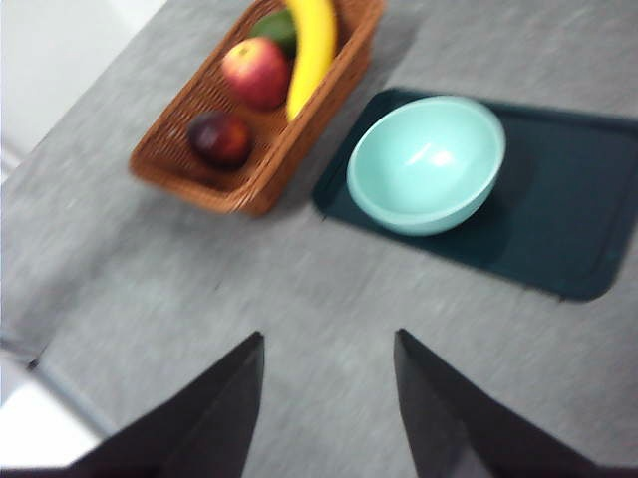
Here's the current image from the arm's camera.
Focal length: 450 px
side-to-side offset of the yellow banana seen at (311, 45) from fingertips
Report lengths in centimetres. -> 1.6 cm to the left.
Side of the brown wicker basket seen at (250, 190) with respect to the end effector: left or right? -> Looks like left.
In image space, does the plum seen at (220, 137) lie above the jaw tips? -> Yes.
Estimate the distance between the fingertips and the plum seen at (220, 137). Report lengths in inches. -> It's 15.2 in.
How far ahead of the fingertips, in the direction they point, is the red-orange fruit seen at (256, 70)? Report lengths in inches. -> The red-orange fruit seen at (256, 70): 16.3 in.
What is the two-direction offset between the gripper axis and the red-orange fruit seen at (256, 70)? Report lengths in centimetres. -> To line the gripper up with the red-orange fruit seen at (256, 70) in its own frame, it should move 7.6 cm to the left and 6.5 cm up.
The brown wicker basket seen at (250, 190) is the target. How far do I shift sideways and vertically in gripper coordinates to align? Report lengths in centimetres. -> Move the gripper 7.0 cm to the left and 3.5 cm down.
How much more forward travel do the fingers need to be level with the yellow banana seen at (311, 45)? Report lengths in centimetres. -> About 41.4 cm along the axis.
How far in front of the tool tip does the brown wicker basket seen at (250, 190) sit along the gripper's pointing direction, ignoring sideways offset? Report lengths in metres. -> About 0.291 m along the axis.
